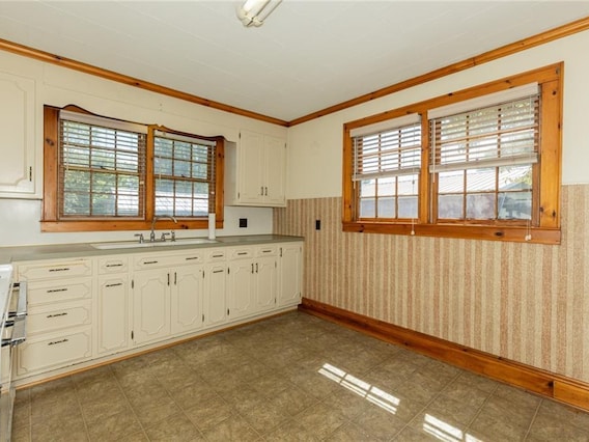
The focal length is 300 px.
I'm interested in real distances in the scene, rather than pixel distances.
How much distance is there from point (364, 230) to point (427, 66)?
1.65 metres

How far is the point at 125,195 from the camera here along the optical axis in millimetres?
3007

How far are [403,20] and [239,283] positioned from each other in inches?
110

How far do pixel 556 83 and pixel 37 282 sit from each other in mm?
3954

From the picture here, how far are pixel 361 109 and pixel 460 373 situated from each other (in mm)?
2705

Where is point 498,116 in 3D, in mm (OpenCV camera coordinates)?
(1619, -832, 2458)

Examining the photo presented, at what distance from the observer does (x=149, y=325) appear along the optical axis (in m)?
2.64

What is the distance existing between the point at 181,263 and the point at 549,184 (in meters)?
3.04

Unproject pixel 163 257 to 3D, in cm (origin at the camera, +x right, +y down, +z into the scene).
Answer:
(-122, 34, 271)

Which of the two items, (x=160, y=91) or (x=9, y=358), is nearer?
(x=9, y=358)

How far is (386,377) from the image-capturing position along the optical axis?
2.40m

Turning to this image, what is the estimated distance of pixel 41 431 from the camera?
1.68 meters

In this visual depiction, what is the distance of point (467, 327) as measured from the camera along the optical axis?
8.48ft

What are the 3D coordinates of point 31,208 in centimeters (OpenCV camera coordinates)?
(-227, -11, 249)

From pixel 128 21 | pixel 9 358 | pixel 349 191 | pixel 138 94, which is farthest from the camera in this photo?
pixel 349 191

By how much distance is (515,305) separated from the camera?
235cm

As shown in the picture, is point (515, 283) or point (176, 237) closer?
point (515, 283)

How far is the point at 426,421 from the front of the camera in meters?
1.89

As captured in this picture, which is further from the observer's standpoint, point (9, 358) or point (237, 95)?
point (237, 95)

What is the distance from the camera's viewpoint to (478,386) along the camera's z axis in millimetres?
2293

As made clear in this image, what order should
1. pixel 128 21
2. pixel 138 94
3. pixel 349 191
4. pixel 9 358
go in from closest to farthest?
pixel 9 358
pixel 128 21
pixel 138 94
pixel 349 191

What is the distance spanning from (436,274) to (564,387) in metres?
1.08

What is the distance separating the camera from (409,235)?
296cm
